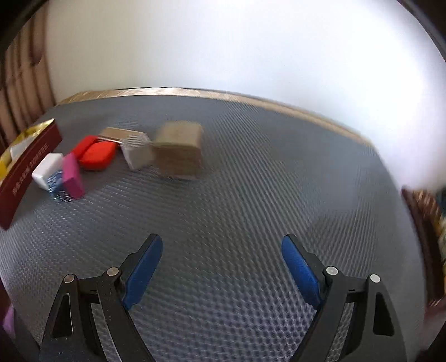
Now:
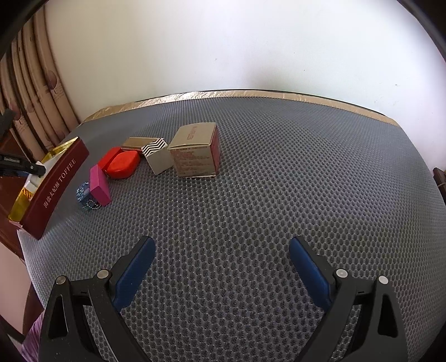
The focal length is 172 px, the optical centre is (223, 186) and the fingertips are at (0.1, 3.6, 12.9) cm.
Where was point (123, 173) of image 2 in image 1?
[99, 165]
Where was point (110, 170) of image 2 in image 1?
[85, 160]
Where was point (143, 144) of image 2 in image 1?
[123, 136]
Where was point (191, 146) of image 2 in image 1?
[177, 145]
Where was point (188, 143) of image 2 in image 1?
[173, 142]
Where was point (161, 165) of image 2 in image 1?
[141, 161]
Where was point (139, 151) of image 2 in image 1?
[118, 143]
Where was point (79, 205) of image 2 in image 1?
[50, 196]
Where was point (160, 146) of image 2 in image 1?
[141, 141]
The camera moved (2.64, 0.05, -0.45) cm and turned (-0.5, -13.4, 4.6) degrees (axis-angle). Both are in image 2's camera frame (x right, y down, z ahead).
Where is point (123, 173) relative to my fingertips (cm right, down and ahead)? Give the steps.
Same point in image 1: (99, 165)
Lens distortion: too large to triangulate
Depth by eye ≈ 20.9 cm
Right of the camera ≈ -13.9 cm
Down from the camera ≈ -1.8 cm
From the fingertips = (right, down, depth) − fingertips = (-13.9, -1.8, 20.9) − (0.1, 3.6, 12.9) = (-14.0, -5.4, 8.0) cm
Between the fingers? no
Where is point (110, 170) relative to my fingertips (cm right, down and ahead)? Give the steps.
Same point in image 1: (85, 160)
Lens distortion: too large to triangulate
Depth by eye ≈ 20.7 cm
Right of the camera ≈ -16.2 cm
Down from the camera ≈ -2.3 cm
From the fingertips = (right, down, depth) − fingertips = (-16.2, -2.3, 20.7) − (0.1, 3.6, 12.9) = (-16.3, -5.9, 7.8) cm
Between the fingers? no
